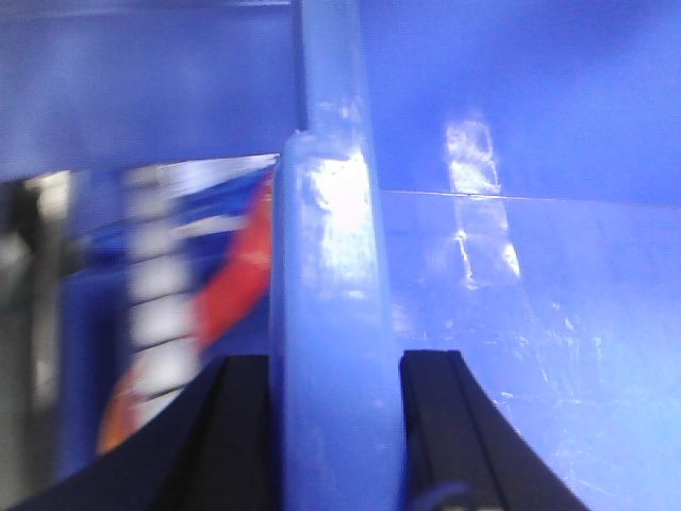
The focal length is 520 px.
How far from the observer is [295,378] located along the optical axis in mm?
89

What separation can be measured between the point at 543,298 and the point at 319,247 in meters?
0.243

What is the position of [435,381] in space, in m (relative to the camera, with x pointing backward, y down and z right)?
(-0.093, 0.026, 0.019)

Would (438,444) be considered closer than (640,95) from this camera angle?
Yes

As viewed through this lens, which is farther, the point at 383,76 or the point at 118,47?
the point at 118,47

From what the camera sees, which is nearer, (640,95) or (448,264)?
(640,95)

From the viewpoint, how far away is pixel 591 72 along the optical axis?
0.248m

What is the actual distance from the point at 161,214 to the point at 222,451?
15.88 inches

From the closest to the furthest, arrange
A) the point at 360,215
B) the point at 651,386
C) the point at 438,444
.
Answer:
the point at 438,444, the point at 360,215, the point at 651,386

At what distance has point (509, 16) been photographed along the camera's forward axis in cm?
22.5

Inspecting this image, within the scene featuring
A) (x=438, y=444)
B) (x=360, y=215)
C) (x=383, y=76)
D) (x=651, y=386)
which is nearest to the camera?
(x=438, y=444)

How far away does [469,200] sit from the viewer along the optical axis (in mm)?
326

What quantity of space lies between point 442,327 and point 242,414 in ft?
0.722

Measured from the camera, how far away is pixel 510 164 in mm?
308

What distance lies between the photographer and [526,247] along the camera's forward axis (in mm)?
320

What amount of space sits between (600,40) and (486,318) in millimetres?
151

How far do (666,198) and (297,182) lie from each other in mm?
307

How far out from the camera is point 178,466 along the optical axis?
7.2cm

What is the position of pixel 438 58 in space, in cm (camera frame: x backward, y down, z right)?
(-23.5, -7.7, 5.0)

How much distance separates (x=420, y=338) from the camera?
28.8 centimetres

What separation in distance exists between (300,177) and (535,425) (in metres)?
0.227

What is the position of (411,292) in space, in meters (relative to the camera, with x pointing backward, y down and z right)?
(-0.302, 0.035, 0.048)

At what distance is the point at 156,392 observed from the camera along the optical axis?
344mm
